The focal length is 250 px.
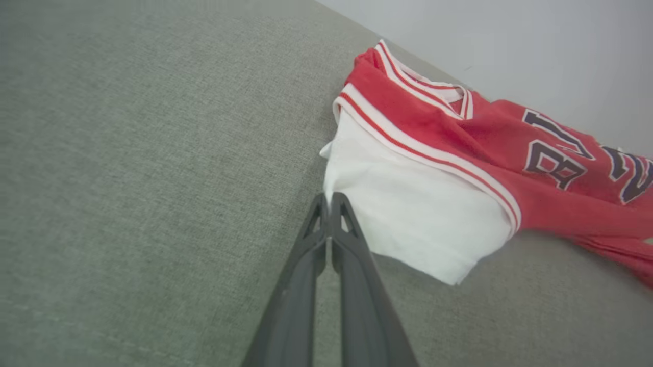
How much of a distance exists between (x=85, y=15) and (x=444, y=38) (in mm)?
602

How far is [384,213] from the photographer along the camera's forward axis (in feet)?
0.48

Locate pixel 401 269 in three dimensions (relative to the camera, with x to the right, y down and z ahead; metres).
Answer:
(0.044, 0.045, 0.147)

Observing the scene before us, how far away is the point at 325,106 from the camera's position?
18.9 cm

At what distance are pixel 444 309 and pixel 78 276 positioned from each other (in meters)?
0.18

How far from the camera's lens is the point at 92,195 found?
0.11 metres

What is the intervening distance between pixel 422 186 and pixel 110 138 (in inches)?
6.87

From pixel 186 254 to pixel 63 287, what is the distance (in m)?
0.05

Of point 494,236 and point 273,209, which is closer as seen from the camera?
point 273,209

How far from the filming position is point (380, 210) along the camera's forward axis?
14.5 centimetres

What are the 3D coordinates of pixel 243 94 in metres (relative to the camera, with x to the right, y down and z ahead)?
(-0.057, -0.067, 0.165)

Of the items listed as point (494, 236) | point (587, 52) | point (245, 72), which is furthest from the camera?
point (587, 52)

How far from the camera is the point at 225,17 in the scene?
8.15 inches

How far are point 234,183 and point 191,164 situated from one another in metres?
0.02

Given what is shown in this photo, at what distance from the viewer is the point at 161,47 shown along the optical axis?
160 millimetres

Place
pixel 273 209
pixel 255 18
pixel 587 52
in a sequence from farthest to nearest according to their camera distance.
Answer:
pixel 587 52 → pixel 255 18 → pixel 273 209

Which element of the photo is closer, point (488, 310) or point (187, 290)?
point (187, 290)

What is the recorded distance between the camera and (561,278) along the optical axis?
0.642 feet

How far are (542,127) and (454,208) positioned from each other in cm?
11.4

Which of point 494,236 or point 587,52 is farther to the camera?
point 587,52

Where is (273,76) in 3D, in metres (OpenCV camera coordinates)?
(-0.041, -0.089, 0.185)

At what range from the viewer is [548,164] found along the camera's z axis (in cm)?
18.4

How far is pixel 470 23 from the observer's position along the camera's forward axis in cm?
50.1
